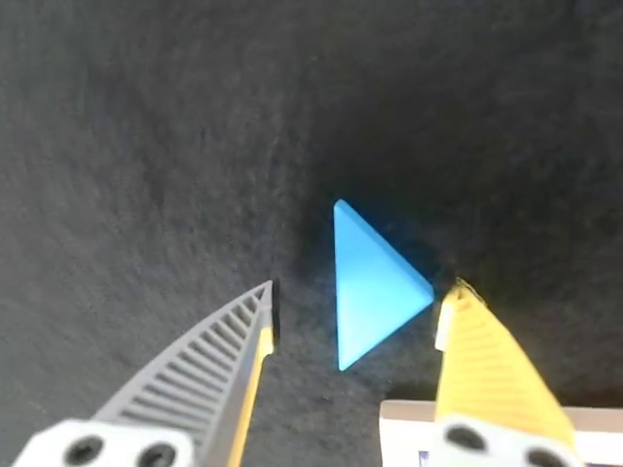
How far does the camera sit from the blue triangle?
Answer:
Looks like 11.9 centimetres.
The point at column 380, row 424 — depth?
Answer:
Its depth is about 14.1 centimetres.
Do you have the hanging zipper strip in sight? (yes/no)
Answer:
No
